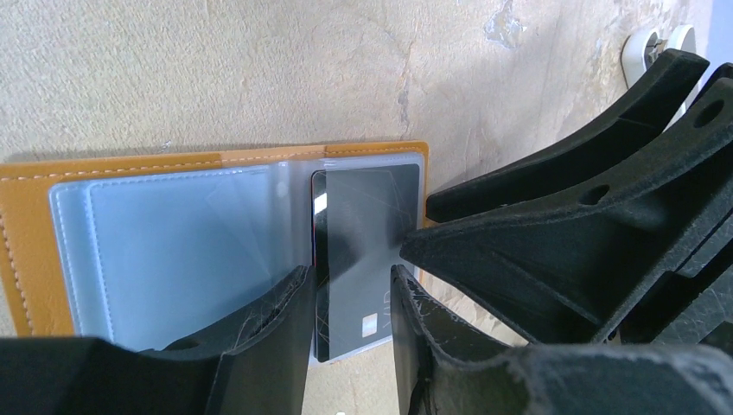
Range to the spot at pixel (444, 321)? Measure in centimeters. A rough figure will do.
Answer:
9 cm
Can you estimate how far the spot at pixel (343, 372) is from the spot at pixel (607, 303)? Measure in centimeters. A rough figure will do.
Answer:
13 cm
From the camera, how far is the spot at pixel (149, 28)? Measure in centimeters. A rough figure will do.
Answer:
11 cm
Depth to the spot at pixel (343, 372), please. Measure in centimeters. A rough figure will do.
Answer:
19 cm
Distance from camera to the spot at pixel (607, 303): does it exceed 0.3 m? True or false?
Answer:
False
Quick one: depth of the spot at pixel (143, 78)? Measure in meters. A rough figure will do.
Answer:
0.11 m
